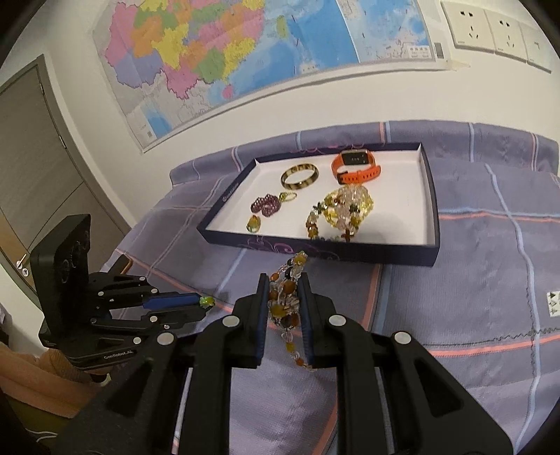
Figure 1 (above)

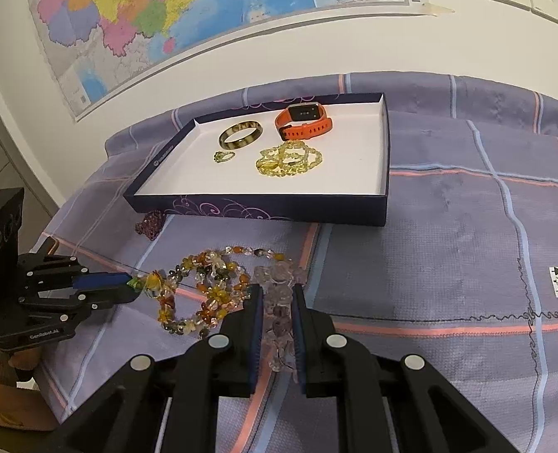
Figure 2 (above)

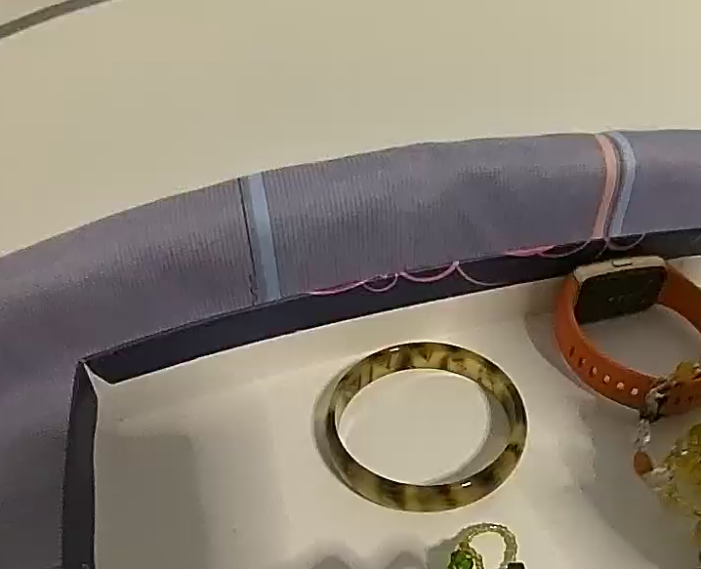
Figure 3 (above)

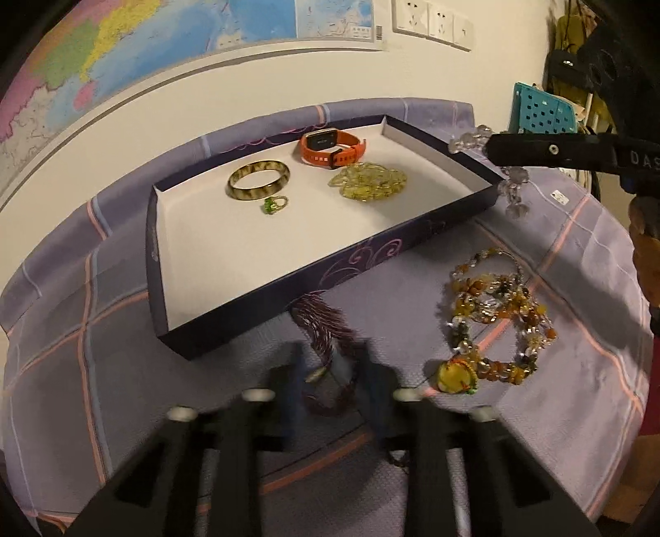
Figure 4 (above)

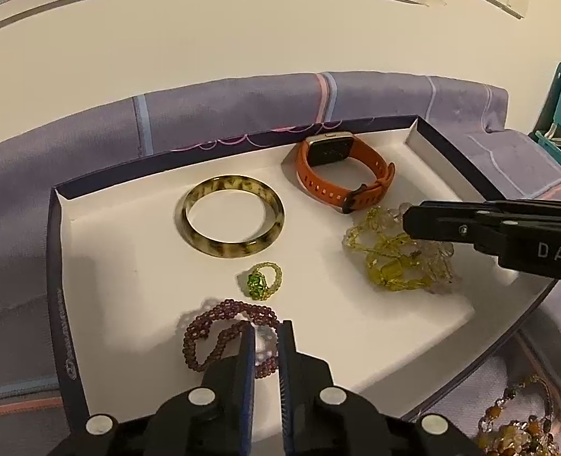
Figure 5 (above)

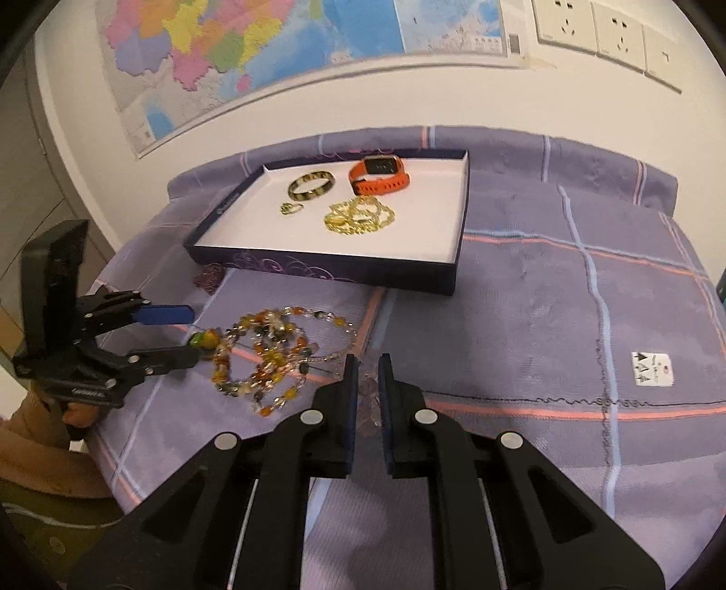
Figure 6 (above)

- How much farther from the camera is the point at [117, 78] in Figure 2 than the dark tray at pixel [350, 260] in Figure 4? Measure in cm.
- 30.1 cm
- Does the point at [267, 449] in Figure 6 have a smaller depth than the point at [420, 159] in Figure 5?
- yes
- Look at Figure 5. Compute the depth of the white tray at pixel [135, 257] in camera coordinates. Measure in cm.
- 17.2 cm
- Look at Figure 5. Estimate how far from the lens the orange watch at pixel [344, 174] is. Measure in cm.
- 24.3 cm
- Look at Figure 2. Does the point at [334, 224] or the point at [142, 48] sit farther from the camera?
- the point at [142, 48]
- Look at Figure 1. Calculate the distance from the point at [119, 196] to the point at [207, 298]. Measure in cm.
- 143.0 cm
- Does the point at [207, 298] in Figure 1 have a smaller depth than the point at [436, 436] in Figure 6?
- no
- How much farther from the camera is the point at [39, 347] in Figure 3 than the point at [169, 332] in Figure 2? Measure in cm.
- 6.7 cm
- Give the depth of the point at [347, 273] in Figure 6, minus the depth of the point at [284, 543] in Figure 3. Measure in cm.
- 5.7 cm
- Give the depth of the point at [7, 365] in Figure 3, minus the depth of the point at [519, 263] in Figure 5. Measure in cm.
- 12.0 cm
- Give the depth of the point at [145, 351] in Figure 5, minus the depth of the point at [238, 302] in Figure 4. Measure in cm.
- 2.4 cm
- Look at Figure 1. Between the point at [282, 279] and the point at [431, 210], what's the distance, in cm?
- 17.5 cm
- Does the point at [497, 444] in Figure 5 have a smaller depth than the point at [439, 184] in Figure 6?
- yes
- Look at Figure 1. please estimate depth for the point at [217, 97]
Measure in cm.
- 41.7 cm
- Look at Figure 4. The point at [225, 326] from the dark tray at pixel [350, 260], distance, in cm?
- 7.7 cm
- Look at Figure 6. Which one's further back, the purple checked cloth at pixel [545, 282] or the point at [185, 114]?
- the point at [185, 114]
